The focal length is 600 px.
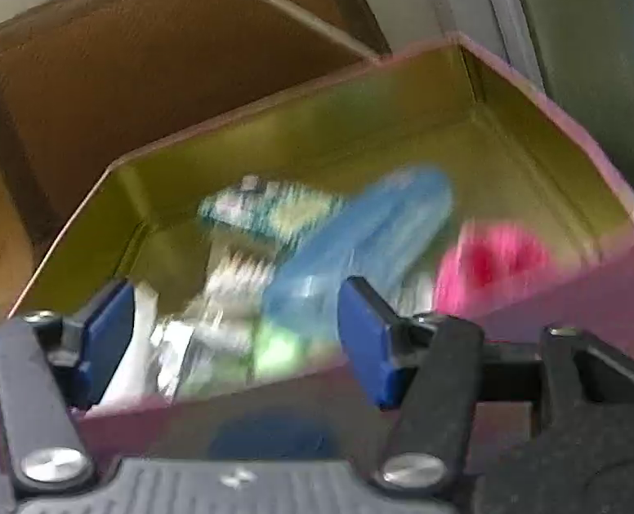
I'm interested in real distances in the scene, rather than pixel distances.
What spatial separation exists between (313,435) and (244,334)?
82mm

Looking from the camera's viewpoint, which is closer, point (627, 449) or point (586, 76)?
point (627, 449)

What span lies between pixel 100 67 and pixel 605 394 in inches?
18.38

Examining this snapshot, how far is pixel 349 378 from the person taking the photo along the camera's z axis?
0.19 meters

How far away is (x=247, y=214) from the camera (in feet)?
1.07

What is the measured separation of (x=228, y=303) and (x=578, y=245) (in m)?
0.17

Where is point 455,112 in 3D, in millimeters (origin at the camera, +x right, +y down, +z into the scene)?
(104, -103, 431)

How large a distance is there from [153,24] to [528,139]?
30.6 cm

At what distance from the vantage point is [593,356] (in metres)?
0.09

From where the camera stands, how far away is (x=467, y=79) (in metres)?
0.42

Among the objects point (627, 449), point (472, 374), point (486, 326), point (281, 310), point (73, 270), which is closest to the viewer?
point (627, 449)

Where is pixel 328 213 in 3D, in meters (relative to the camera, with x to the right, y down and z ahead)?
(0.006, -0.023, 0.325)

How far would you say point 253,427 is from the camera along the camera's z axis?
203mm

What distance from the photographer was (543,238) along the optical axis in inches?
11.30

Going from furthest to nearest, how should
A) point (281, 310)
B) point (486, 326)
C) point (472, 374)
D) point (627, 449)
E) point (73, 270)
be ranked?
point (73, 270) > point (281, 310) > point (486, 326) > point (472, 374) > point (627, 449)

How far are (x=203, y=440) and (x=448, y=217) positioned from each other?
0.18 meters

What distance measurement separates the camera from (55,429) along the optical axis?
6.5 cm

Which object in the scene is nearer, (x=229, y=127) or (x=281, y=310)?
(x=281, y=310)

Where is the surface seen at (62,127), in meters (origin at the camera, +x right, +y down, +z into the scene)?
(-0.216, -0.106, 0.474)

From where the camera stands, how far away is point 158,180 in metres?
0.46

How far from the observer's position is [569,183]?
0.27 meters

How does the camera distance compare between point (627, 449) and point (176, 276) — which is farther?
point (176, 276)

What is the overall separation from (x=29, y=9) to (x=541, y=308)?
1.549 feet
